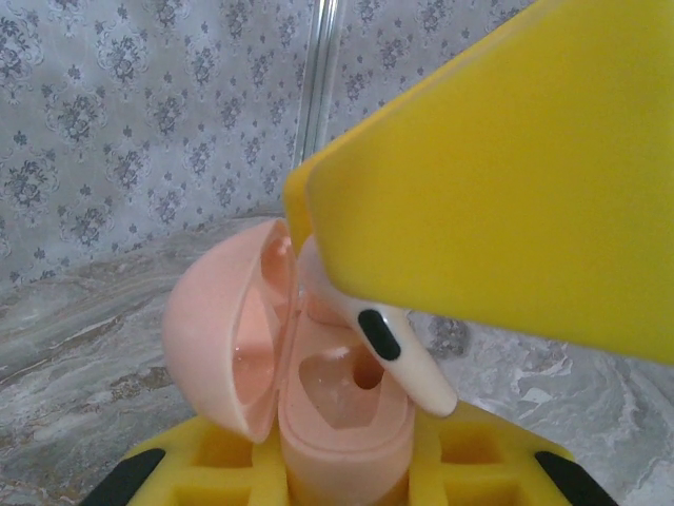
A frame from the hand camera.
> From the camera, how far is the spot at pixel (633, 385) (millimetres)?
466 mm
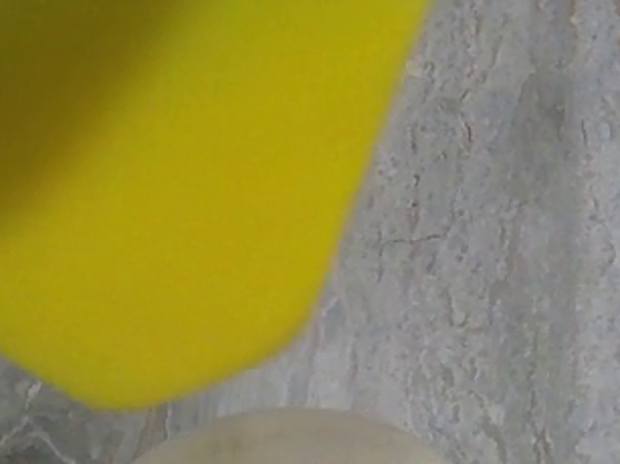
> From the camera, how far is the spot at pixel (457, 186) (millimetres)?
238 mm
